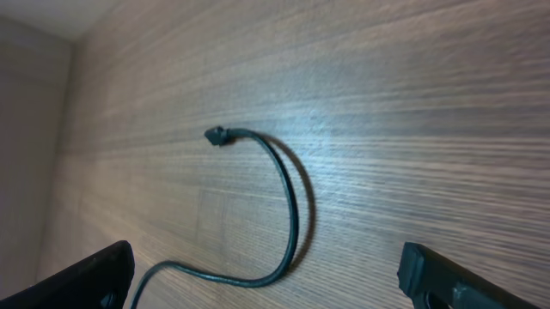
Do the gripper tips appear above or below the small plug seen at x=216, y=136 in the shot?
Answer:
Below.
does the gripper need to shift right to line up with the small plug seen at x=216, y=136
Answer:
No.
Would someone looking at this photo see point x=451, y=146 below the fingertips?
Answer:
No.
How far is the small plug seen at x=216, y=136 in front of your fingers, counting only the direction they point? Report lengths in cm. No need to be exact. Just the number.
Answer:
15
